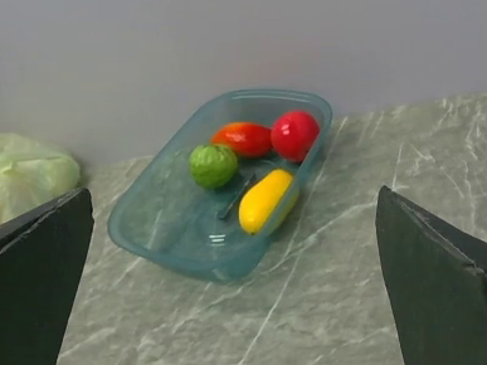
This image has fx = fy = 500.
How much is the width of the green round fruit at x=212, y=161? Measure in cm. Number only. 7.3
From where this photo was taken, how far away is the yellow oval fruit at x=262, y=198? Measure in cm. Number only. 67.9
